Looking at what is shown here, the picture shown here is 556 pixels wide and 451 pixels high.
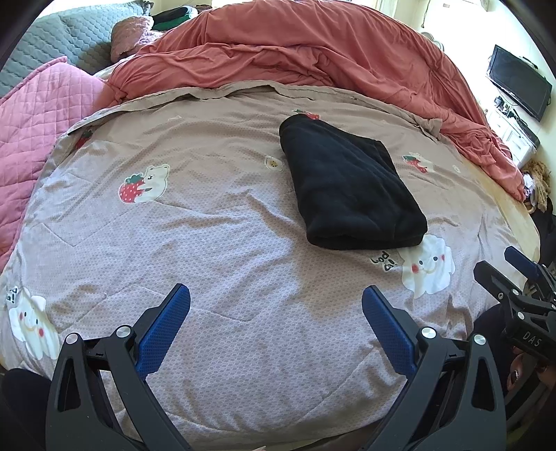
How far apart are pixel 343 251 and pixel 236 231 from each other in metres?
0.130

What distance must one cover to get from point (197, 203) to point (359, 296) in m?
0.236

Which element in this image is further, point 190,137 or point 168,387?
point 190,137

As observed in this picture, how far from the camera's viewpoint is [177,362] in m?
0.156

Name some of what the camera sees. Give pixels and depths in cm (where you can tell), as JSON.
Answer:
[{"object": "television", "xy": [521, 81]}, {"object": "rumpled salmon duvet", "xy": [312, 52], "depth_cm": 50.9}, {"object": "black garment", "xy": [347, 187], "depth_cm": 24.6}, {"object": "printed mauve bed cover", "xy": [208, 243], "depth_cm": 24.2}, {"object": "pink quilted blanket", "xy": [38, 117]}]

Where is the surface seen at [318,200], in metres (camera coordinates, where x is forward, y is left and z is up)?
(0.237, -0.048, 0.031)

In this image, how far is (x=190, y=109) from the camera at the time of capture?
43.5 cm

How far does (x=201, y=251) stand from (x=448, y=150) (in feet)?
2.762

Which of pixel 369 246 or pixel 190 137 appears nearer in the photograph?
pixel 369 246

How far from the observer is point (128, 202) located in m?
0.267

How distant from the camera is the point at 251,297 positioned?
20.7 cm

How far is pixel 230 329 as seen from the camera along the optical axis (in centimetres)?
18.6

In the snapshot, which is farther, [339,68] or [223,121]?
[339,68]

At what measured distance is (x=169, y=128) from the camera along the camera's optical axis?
14.58 inches

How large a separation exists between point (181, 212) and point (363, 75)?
0.697 m

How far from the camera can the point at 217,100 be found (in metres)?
0.482

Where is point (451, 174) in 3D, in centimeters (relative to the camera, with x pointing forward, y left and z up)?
(41.3, -46.9, 14.3)

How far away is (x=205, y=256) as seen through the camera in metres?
0.231
